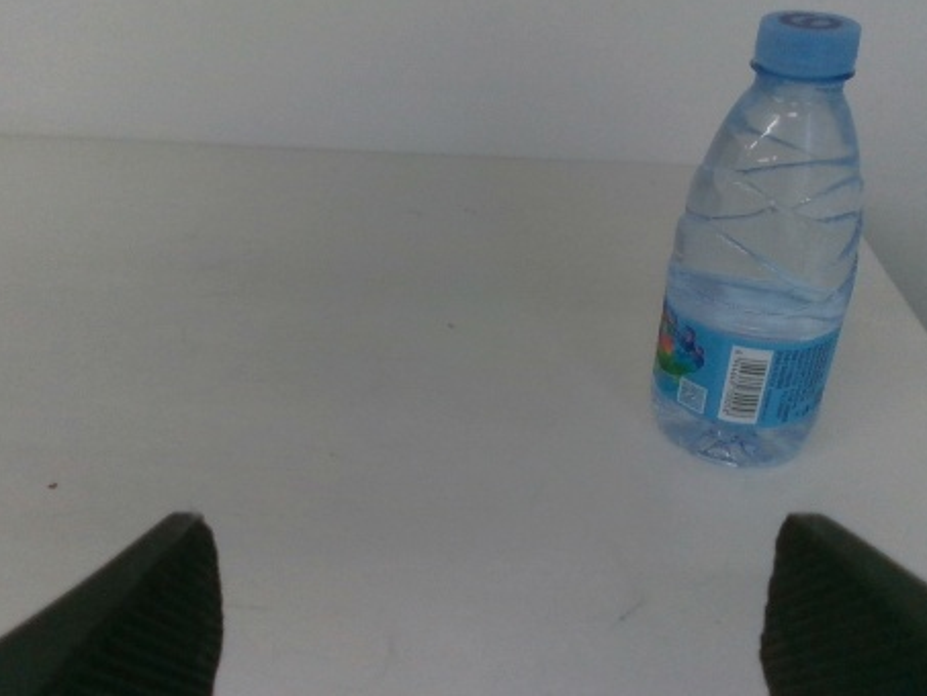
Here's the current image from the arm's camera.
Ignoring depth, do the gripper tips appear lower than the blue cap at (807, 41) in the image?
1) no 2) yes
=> 2
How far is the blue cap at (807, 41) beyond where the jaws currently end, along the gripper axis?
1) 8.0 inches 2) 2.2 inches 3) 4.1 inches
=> 1
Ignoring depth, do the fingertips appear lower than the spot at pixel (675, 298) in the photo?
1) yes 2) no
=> 1
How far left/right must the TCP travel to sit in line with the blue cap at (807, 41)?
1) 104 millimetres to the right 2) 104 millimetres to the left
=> 1
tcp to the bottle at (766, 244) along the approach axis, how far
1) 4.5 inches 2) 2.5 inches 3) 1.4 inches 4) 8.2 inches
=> 4
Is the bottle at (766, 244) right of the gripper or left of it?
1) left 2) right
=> 2
